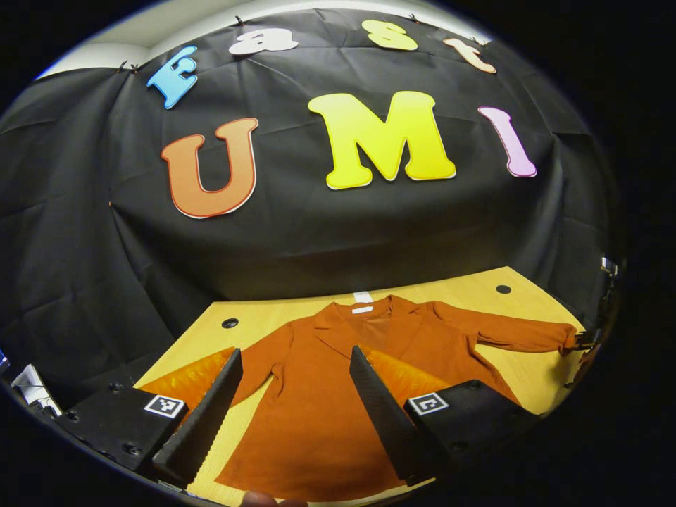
Taking depth into account, the spot at pixel 313,295 and the spot at pixel 323,101 are 638 mm apart.
Measured from the camera, the spot at pixel 323,101 is 459 mm away.
The camera sees the spot at pixel 374,167 at a depth of 520 mm.
The distance from the spot at pixel 374,167 to the spot at pixel 408,318 is 424 mm.
Of the spot at pixel 313,295 and the spot at pixel 408,318, the one with the larger depth is the spot at pixel 313,295.
Measured from the camera, the spot at pixel 263,177 is 526 mm away.
The range from the camera to the spot at pixel 108,303 is 442 mm.
In this image, the depth of the spot at pixel 148,211 is roughly 524 mm.
